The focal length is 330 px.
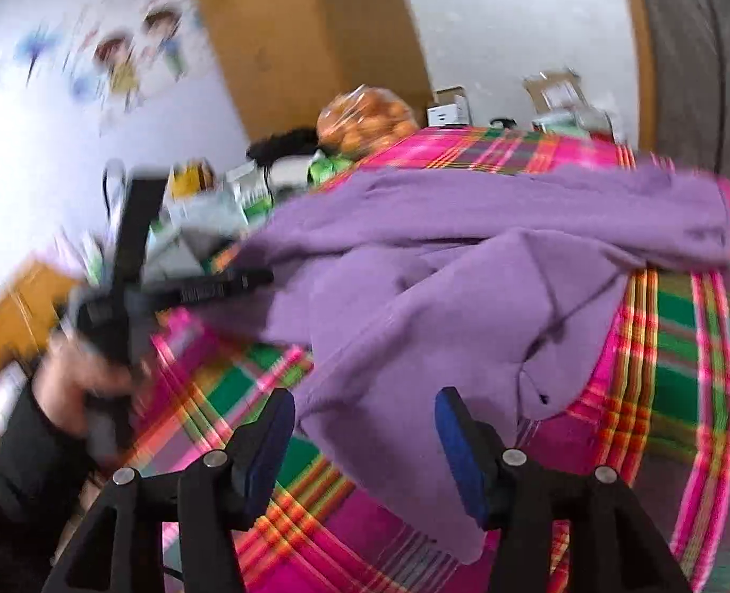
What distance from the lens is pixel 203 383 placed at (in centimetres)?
24.0

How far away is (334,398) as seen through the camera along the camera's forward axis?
15.5 cm

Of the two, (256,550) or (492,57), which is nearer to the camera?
(256,550)

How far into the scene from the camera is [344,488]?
0.152 metres

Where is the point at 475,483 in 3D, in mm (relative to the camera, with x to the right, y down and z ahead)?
(28, 47, 70)

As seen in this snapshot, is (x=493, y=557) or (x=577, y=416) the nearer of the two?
(x=493, y=557)

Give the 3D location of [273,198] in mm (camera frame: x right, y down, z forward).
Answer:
(-266, -288, 900)

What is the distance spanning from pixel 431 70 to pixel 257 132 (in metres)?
0.927

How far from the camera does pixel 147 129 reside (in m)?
1.164

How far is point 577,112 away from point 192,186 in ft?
5.057

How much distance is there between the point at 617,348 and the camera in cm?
16.1

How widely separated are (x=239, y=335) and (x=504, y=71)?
1428mm

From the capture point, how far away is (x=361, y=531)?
13.2cm

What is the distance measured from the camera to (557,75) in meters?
0.824

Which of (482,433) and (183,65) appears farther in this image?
(183,65)

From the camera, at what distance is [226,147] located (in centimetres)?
151.6

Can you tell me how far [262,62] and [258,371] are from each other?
1.417 meters

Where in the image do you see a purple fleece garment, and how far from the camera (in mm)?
(475, 265), 166 mm
